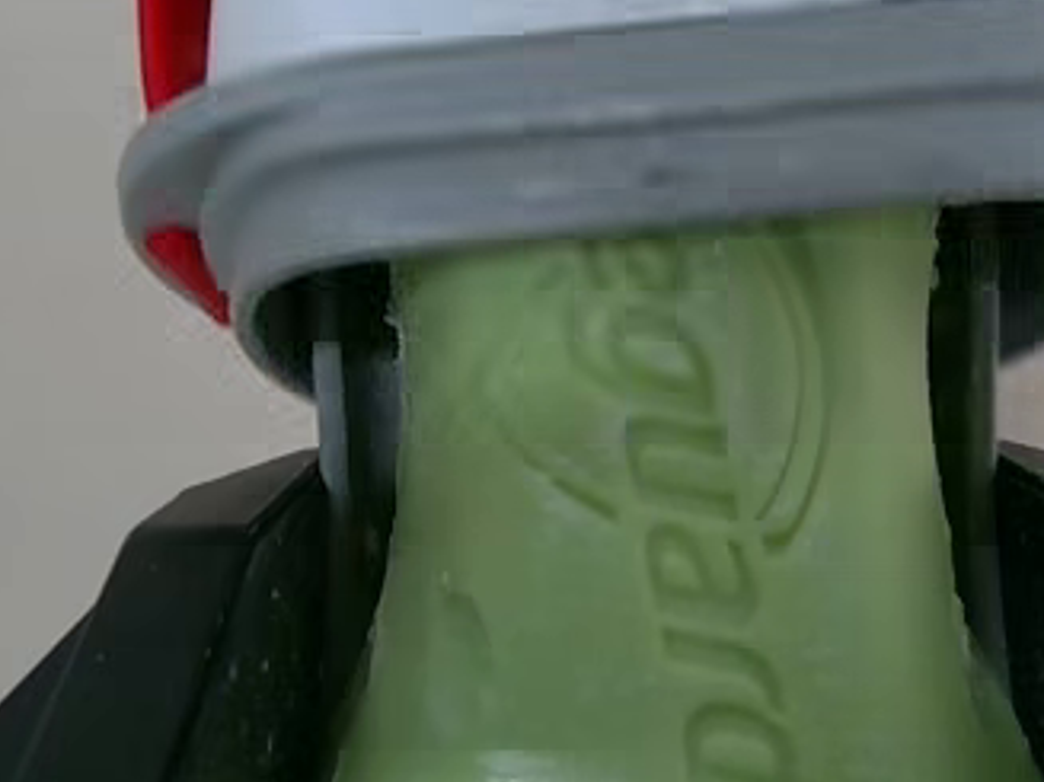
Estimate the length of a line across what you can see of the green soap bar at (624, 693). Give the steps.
True size: about 3.8 cm
Opposite edges: (353, 718), (976, 661)
Size in the image = sqrt((976 - 353)^2 + (718 - 661)^2) = 626 px
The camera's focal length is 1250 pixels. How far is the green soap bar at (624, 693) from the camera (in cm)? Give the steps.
Distance = focal length * true size / size in the image = 1250 * 3.8 / 626 = 7.6 cm
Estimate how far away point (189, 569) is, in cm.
7.6
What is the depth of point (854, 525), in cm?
7.3
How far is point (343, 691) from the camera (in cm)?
8.6
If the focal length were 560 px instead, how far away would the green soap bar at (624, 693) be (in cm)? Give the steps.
Distance = focal length * true size / size in the image = 560 * 3.8 / 626 = 3.4 cm
